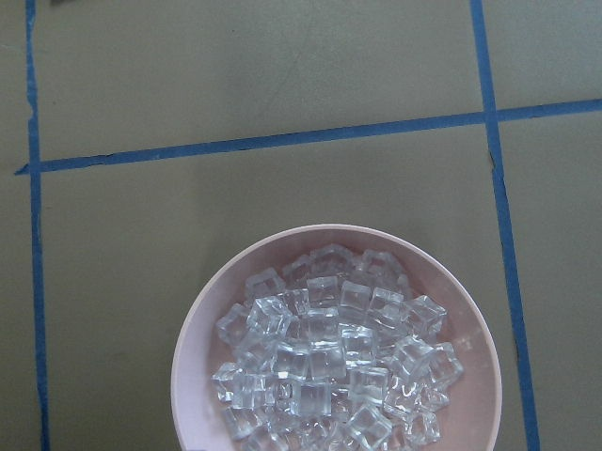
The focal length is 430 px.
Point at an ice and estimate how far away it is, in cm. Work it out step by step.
Location: (230, 326)
Endpoints: (221, 339), (248, 311)
Size in pixels = √((248 - 221)² + (339 - 311)²) = 39 px
Real size ≈ 2.9 cm
Depth = focal length × real size / size in pixels = 430 × 2.9 / 39 = 32.0 cm
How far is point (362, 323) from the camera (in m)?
0.31
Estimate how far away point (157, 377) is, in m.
0.37
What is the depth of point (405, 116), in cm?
37.6
